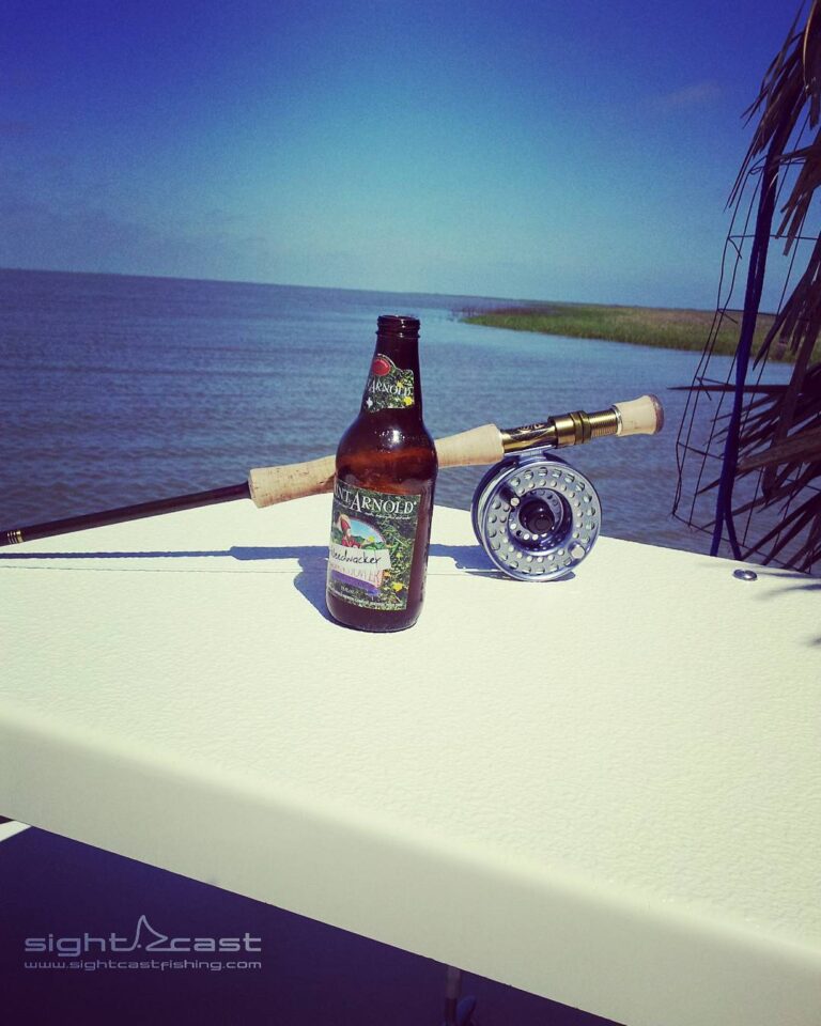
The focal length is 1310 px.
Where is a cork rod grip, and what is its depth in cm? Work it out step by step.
Position in the image: (325, 467)
Edge pixels: (250, 488), (500, 441)
Size in pixels = √((500 - 250)² + (488 - 441)²) = 254 px
Actual size ≈ 19.8 cm
Distance = focal length · actual size / size in pixels = 1310 · 19.8 / 254 = 102.1 cm
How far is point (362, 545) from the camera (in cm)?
91.6
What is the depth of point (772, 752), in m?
0.814
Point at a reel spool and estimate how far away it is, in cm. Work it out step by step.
Position in the image: (536, 515)
Edge pixels: (505, 459), (568, 573)
Size in pixels = √((568 - 505)² + (573 - 459)²) = 130 px
Actual size ≈ 10.5 cm
Distance = focal length · actual size / size in pixels = 1310 · 10.5 / 130 = 105.8 cm
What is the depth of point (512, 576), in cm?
107.0
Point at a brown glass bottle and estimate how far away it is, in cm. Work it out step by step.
Position in the image: (384, 493)
Edge pixels: (371, 630), (399, 317)
Size in pixels = √((399 - 371)² + (630 - 317)²) = 314 px
Actual size ≈ 22.0 cm
Distance = focal length · actual size / size in pixels = 1310 · 22.0 / 314 = 91.8 cm
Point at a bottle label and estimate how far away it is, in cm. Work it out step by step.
Position in the image: (372, 546)
Edge pixels: (371, 492), (372, 608)
Size in pixels = √((372 - 371)² + (608 - 492)²) = 116 px
Actual size ≈ 8.1 cm
Distance = focal length · actual size / size in pixels = 1310 · 8.1 / 116 = 91.5 cm
